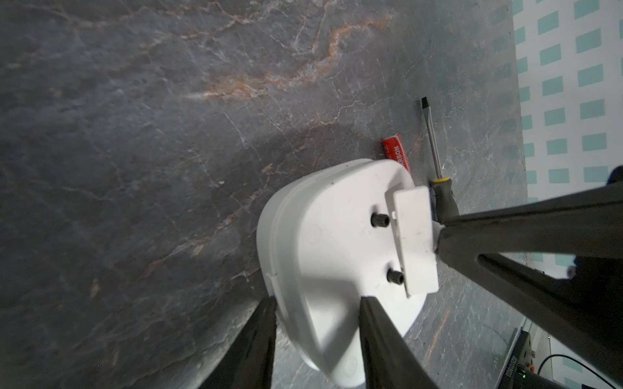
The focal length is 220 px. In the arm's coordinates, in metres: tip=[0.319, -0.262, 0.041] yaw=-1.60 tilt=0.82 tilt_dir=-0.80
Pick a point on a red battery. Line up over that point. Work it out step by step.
Red battery: at (394, 149)
Going straight down, the gripper lands at: (314, 311)
Error right in the picture ≈ 0.088 m
Error up in the picture ≈ 0.084 m
Picture right, in the arm's axes = (cos(yaw), sin(yaw)) = (cos(-1.60), sin(-1.60)) = (-0.029, -1.000)
Picture up, in the arm's axes = (-sin(yaw), cos(yaw)) = (1.000, -0.029)
Move = error right · picture right + error up · picture up = 0.088 · (-0.029, -1.000) + 0.084 · (1.000, -0.029) = (0.081, -0.090) m
Goal = tip + move = (0.319, -0.262) + (0.081, -0.090) = (0.400, -0.352) m
Length of the move = √(0.081² + (-0.090)²) = 0.121 m
Lined up before the move (within 0.02 m)? 0.121 ≥ 0.02, so no
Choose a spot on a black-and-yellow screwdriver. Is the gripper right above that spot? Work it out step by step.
Black-and-yellow screwdriver: at (442, 195)
Going straight down, the gripper lands at: (314, 311)
Error right in the picture ≈ 0.160 m
Error up in the picture ≈ 0.053 m
Picture right, in the arm's axes = (cos(yaw), sin(yaw)) = (cos(-1.60), sin(-1.60)) = (-0.029, -1.000)
Picture up, in the arm's axes = (-sin(yaw), cos(yaw)) = (1.000, -0.029)
Move = error right · picture right + error up · picture up = 0.160 · (-0.029, -1.000) + 0.053 · (1.000, -0.029) = (0.048, -0.162) m
Goal = tip + move = (0.319, -0.262) + (0.048, -0.162) = (0.367, -0.424) m
Length of the move = √(0.048² + (-0.162)²) = 0.169 m
Lined up (within 0.02 m)? 0.169 ≥ 0.02, so no
